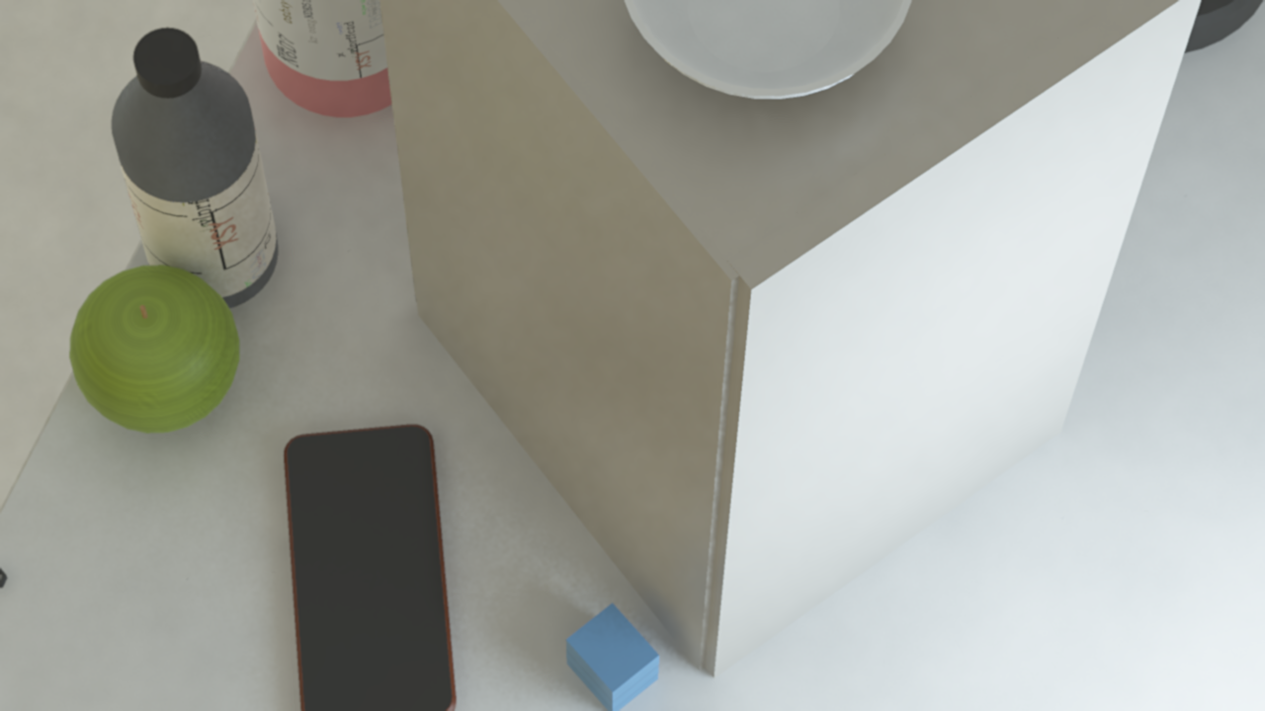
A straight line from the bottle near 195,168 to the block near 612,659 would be 0.3 metres long.
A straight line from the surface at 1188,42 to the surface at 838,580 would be 0.4 metres long.
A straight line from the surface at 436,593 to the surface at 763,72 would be 0.5 metres long.
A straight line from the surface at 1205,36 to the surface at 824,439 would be 0.4 metres long.
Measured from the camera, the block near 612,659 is 1.6 metres away.
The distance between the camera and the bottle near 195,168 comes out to 1.6 metres.
